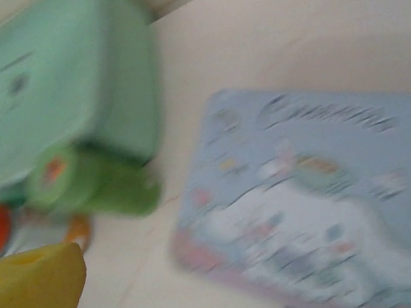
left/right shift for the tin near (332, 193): 4.7 cm to the right
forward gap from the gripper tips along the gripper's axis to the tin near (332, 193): 8.7 cm
